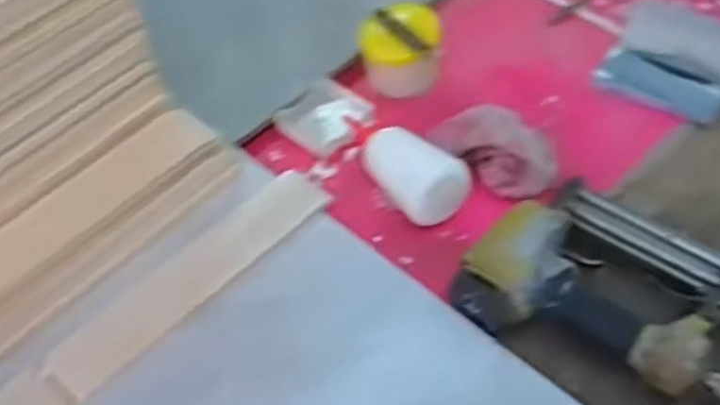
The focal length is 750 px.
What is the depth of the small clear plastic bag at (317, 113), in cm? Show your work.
Opposite edges: (346, 88), (296, 145)
Physical span ≈ 7.9 cm
Apparent span = √((346 - 296)² + (145 - 88)²) = 76 px
Distance = focal length · physical span / apparent span = 750 · 7.9 / 76 = 78.0 cm
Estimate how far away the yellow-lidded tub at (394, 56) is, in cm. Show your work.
Opposite edges: (399, 3), (399, 98)
Physical span ≈ 9.8 cm
Apparent span = 98 - 3 = 95 px
Distance = focal length · physical span / apparent span = 750 · 9.8 / 95 = 77.4 cm
